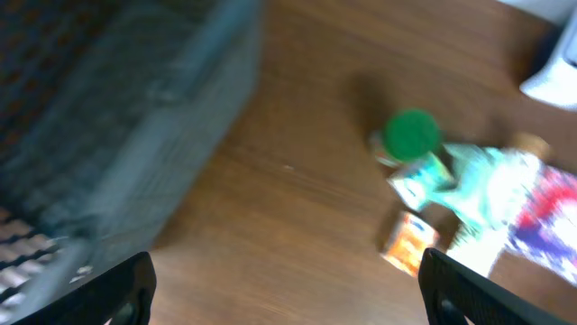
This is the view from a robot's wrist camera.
**Question:** how far away is the green screw lid at (411, 132) from the camera in this shot
Round it.
**Answer:** About 0.37 meters.

**Question:** Please report the left/right offset of the green screw lid at (411, 132) from the gripper. Round it.
**Answer:** Right by 0.15 meters.

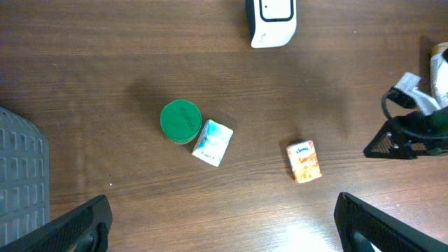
**Question:** how far away is the green lid at (180, 118) from the camera in this shot
Round it.
**Answer:** About 0.36 meters.

**Question:** Please report the left/right offset of the green lid at (180, 118) from the gripper. Round it.
**Answer:** Left by 0.07 meters.

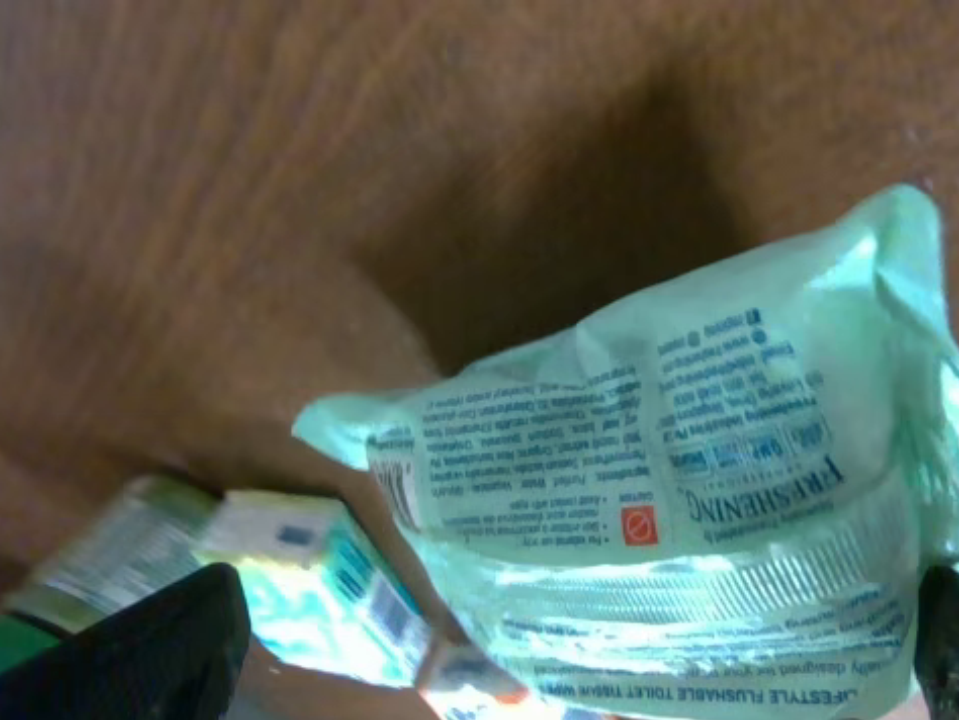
**Question:** how far away is the green lid at (3, 644) from the camera in this shot
Round it.
**Answer:** About 0.19 meters.

**Question:** Please report the left/right offset of the green lid at (3, 644) from the gripper. Round it.
**Answer:** Left by 0.17 meters.

